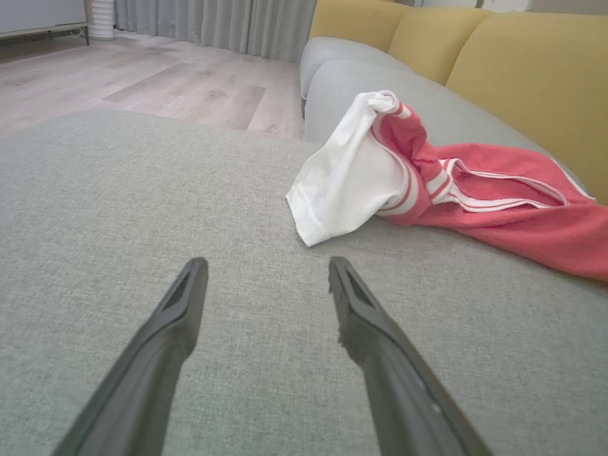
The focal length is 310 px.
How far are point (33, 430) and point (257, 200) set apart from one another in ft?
0.66

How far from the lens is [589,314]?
0.24 metres

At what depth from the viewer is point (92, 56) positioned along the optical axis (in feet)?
6.61

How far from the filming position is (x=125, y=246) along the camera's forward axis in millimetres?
190

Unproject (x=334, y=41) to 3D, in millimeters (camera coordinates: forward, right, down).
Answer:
(2194, 207, -1279)

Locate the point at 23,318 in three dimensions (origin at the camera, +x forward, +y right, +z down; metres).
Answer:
(0.138, -0.144, 0.047)

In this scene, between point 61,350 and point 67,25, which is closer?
point 61,350

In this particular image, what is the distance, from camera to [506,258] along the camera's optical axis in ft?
0.88

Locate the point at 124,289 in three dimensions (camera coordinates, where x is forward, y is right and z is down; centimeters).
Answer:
(16.4, -10.2, 3.5)

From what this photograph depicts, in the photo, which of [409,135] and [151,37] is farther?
[151,37]

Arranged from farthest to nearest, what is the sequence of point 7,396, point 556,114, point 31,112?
point 31,112 > point 556,114 > point 7,396

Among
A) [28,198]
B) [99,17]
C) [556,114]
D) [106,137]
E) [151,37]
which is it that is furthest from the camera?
[151,37]

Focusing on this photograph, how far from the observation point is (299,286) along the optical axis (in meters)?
0.20

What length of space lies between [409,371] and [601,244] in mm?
288

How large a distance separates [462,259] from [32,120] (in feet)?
5.00

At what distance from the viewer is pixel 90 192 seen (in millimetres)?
226

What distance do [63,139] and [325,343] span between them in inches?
13.17

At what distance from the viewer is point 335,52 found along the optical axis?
1.66 meters

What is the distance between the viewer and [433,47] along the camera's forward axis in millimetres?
1716

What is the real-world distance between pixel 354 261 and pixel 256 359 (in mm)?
102

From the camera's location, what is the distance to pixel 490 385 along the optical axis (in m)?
0.17

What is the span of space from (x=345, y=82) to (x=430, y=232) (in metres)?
0.87

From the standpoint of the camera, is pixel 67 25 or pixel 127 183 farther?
pixel 67 25
